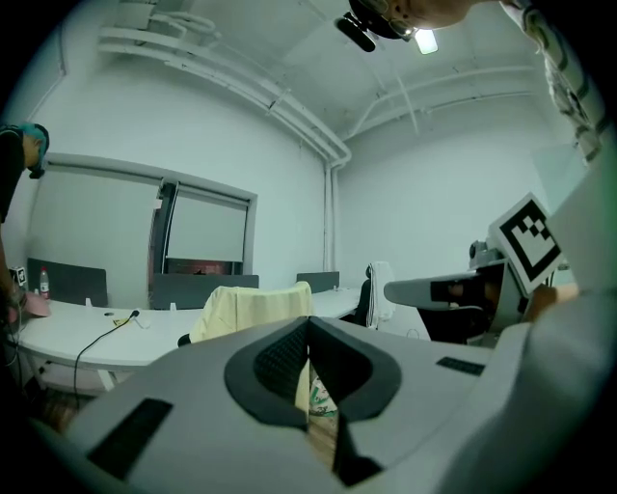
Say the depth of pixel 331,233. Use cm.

211.3 centimeters.

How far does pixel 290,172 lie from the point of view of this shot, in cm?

167.4 centimeters.

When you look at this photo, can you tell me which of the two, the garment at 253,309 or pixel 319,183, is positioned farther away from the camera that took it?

Pixel 319,183.

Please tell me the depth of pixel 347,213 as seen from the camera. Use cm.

217.5 centimeters.

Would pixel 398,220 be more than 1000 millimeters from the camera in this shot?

Yes.

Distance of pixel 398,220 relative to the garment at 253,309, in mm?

1949 millimeters.

